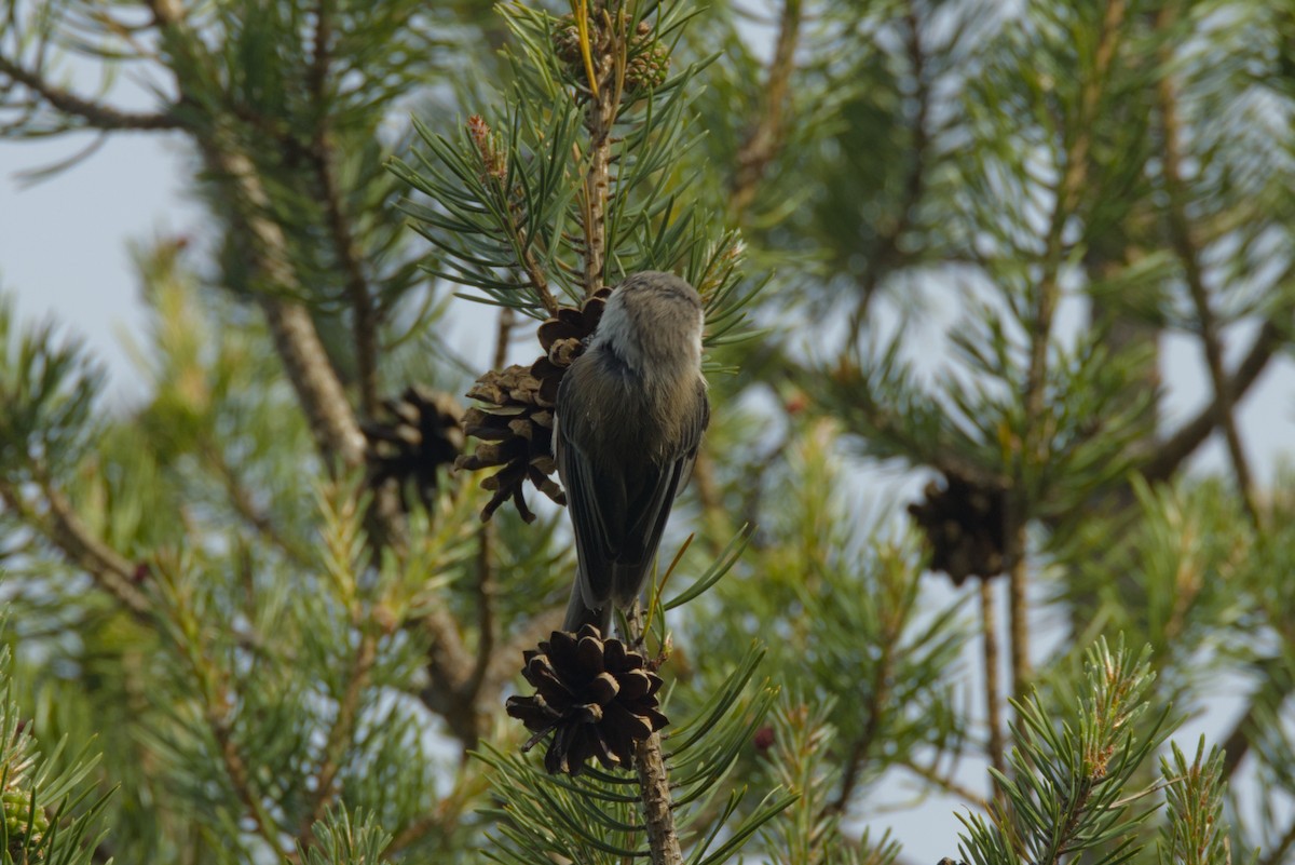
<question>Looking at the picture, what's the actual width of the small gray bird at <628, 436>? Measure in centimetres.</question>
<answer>4.3 centimetres</answer>
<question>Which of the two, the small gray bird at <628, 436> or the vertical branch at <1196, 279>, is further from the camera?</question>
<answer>the vertical branch</answer>
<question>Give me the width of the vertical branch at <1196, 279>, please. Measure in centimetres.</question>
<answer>0.8 centimetres</answer>
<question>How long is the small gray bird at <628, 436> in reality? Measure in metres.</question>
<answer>0.108 metres</answer>
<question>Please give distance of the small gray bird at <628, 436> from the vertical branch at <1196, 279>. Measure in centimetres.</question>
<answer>44.8 centimetres</answer>
